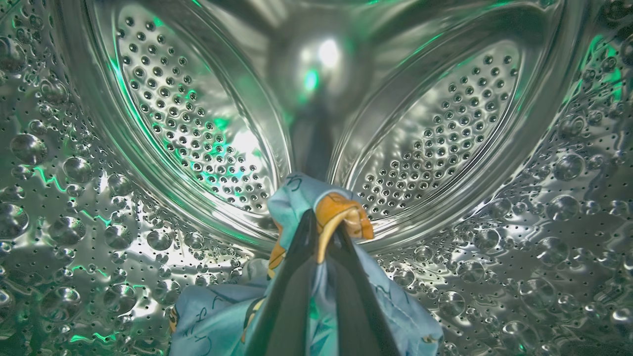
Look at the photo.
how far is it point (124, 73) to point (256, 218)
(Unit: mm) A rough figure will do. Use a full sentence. The segment joining point (124, 73) and point (256, 218) has a length of 216 millimetres.
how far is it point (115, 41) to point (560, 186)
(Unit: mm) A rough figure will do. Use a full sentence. The segment joining point (115, 41) and point (560, 186) has a length of 439 millimetres.
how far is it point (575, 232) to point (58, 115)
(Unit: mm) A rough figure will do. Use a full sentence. The segment joining point (575, 232) and point (58, 115) has a length of 458 millimetres.
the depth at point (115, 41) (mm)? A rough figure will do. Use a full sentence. Seen from the camera, point (115, 41) lies at a depth of 228 millimetres.
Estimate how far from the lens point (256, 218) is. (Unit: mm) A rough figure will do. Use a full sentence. Looking through the camera, point (256, 218) is about 319 millimetres away.
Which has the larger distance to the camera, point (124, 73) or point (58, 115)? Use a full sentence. Of point (124, 73) and point (58, 115), the one farther from the camera is point (124, 73).
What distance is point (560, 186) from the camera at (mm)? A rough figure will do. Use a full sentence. Along the camera's viewing axis, point (560, 186) is 203 millimetres out.
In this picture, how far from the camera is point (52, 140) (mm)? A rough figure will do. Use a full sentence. The distance from the camera to point (52, 140) is 202 millimetres.
